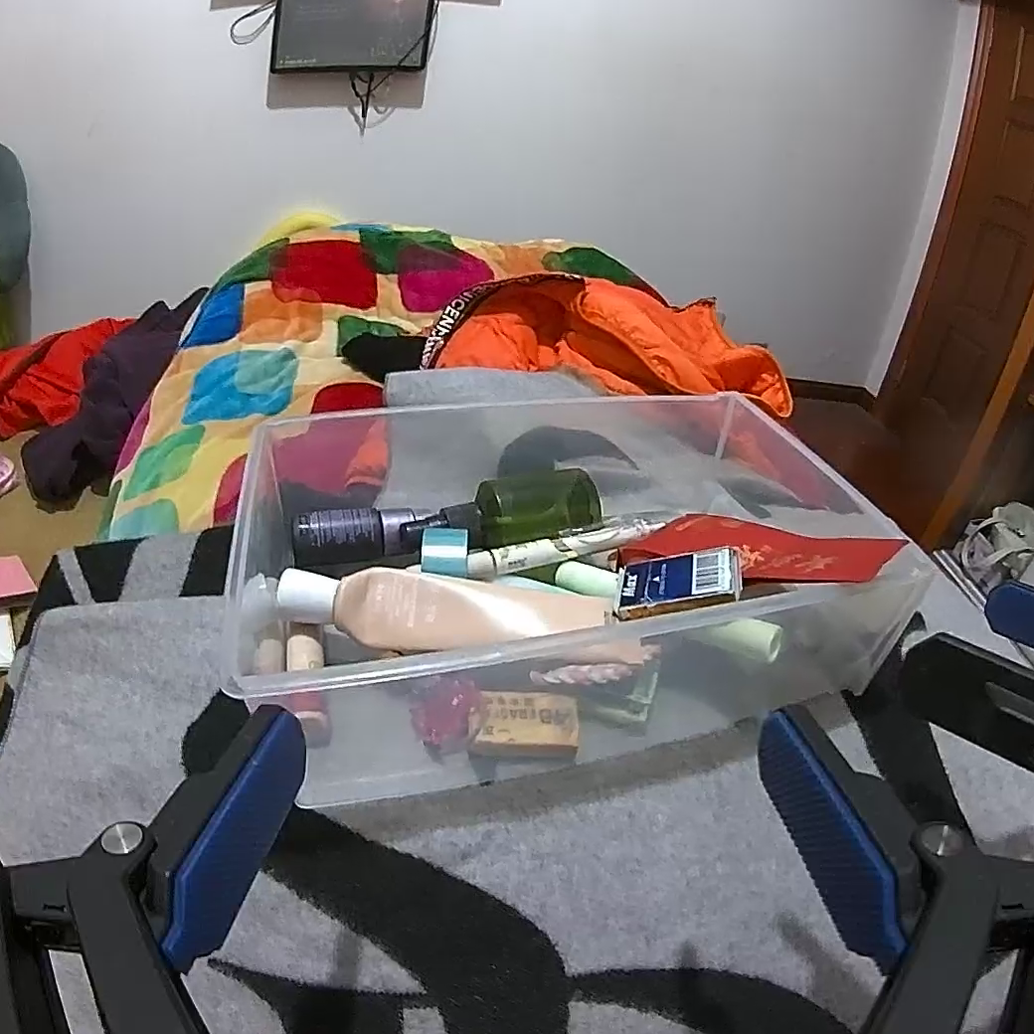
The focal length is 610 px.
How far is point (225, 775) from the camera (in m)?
0.083
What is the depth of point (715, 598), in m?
0.223
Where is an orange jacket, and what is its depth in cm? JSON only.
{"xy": [633, 341], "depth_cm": 53.2}
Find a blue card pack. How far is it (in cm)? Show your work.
Location: (678, 585)
Edge pixels: (617, 594), (741, 570)
Span in pixels = sqrt((741 - 617)**2 + (594 - 570)**2) = 126 px
Real span ~ 5.1 cm
Distance = focal length * real span / span in pixels = 610 * 5.1 / 126 = 24.7 cm
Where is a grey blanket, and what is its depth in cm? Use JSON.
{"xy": [534, 898], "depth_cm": 17.1}
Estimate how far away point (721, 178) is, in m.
1.620
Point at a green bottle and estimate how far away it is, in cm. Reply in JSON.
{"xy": [539, 505], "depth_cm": 28.7}
